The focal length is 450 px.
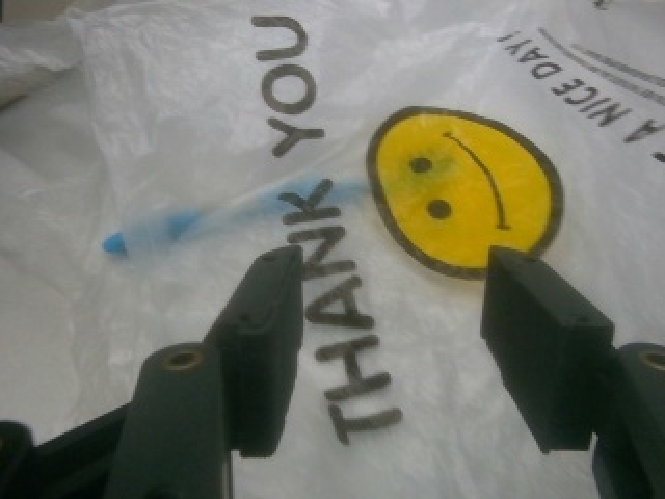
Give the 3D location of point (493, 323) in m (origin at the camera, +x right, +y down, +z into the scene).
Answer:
(0.037, 0.017, 0.101)

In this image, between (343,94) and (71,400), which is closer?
(71,400)

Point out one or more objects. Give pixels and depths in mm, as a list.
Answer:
- bag (352, 273): 211 mm

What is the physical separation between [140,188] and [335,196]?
0.372 feet

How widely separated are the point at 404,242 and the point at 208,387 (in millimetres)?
161

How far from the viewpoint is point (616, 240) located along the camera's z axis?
0.197 m

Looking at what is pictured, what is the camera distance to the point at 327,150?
0.845 feet

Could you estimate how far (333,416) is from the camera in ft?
0.574

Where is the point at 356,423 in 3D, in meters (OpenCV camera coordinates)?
(0.009, 0.066, 0.172)

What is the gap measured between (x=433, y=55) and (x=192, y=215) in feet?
0.597

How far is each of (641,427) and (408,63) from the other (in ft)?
0.895

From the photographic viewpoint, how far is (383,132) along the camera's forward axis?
25.6 centimetres

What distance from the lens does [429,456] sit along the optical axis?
0.163m

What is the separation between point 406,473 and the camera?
0.160 metres

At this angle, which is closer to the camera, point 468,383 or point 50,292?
point 468,383

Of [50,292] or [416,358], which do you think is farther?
[50,292]

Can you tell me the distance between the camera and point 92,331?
210 millimetres

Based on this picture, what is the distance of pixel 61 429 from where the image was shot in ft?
0.608
